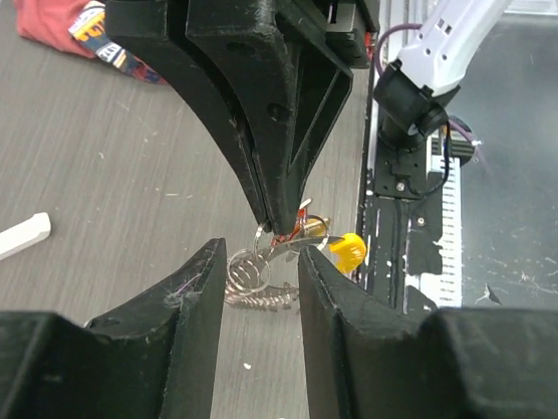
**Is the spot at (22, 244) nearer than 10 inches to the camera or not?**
No.

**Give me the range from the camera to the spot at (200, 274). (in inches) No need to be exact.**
4

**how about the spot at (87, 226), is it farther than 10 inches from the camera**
Yes.

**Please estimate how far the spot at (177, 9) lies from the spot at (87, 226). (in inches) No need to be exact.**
21

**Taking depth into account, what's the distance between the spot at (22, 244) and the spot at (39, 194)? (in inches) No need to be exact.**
3

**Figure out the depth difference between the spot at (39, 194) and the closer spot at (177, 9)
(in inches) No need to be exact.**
19

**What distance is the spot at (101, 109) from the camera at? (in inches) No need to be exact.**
25

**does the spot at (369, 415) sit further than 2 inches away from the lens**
Yes.

